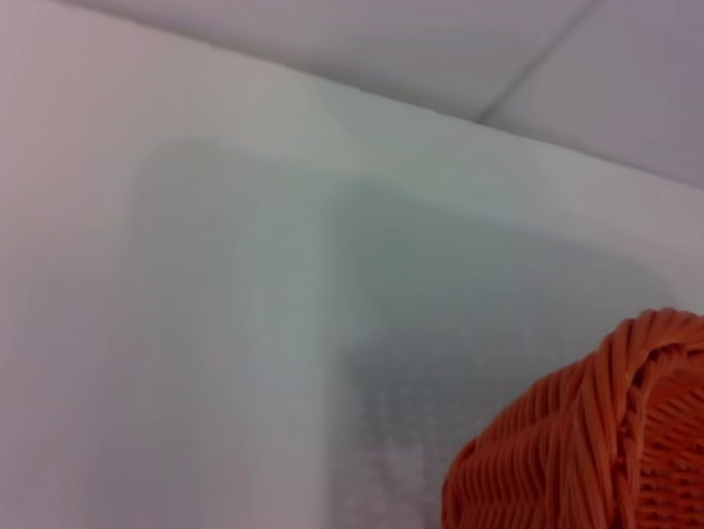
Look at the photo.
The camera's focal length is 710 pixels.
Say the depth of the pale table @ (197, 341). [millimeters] 263 millimetres
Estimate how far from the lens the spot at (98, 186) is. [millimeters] 272 millimetres
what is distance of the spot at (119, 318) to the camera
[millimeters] 252 millimetres
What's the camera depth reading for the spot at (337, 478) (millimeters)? 267 millimetres
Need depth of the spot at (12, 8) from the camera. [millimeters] 287 millimetres
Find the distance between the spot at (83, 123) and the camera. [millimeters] 280 millimetres
